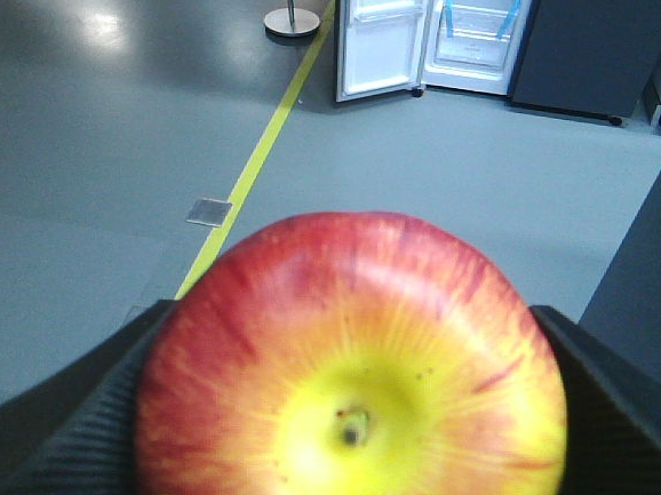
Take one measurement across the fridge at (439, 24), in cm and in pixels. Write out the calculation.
Physical size ≈ 73.8 cm
Edges: (336, 24), (525, 24)
Size in the image = 525 − 336 = 189 px
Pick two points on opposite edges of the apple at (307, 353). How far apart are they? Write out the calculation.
Physical size ≈ 6.5 cm
Edges: (150, 353), (551, 353)
Size in the image = 551 − 150 = 401 px
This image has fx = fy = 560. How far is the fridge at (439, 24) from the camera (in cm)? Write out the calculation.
Distance = focal length × physical size / size in the image = 560 × 73.8 / 189 = 218.7 cm
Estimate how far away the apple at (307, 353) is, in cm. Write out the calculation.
Distance = focal length × physical size / size in the image = 560 × 6.5 / 401 = 9.1 cm
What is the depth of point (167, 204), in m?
1.831
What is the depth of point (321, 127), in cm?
218.0
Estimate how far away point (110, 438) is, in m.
0.079
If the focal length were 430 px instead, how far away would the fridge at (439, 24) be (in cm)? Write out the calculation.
Distance = focal length × physical size / size in the image = 430 × 73.8 / 189 = 167.9 cm
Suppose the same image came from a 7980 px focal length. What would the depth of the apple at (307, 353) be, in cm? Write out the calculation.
Distance = focal length × physical size / size in the image = 7980 × 6.5 / 401 = 129.4 cm
